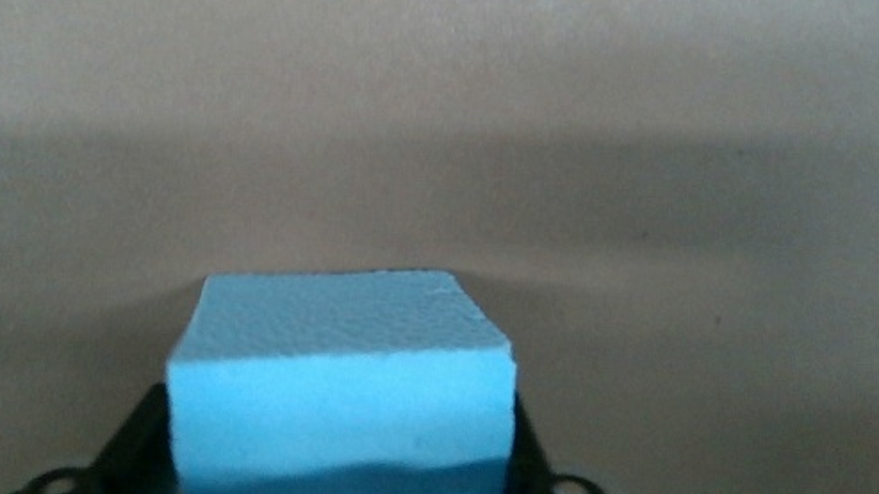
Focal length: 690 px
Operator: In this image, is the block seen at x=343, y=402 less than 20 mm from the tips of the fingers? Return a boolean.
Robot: False
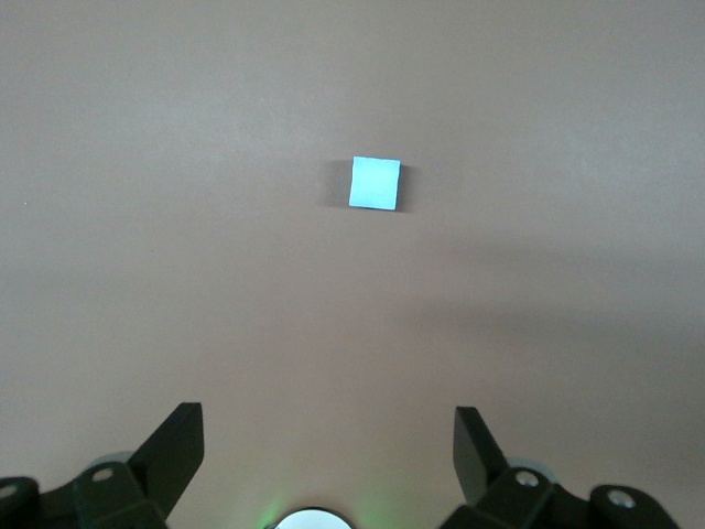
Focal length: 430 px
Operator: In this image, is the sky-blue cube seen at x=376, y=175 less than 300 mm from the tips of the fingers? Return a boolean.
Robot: False
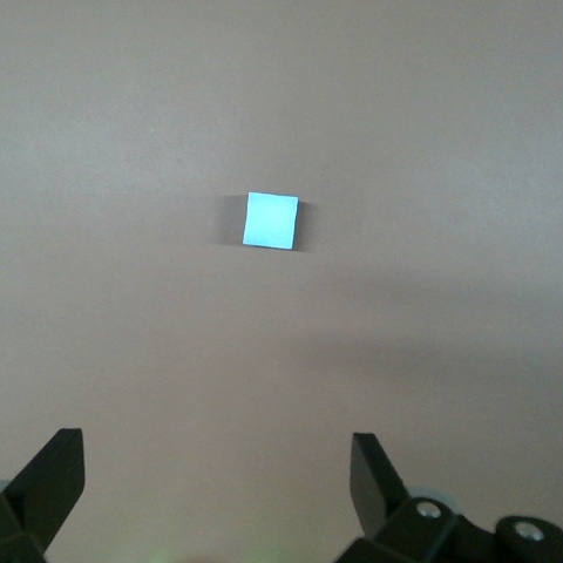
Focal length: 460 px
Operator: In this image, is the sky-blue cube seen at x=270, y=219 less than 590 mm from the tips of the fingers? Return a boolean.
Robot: True
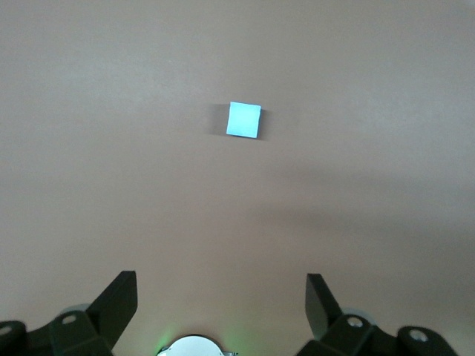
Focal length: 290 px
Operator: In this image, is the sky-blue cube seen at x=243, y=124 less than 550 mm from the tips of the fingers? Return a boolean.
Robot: True
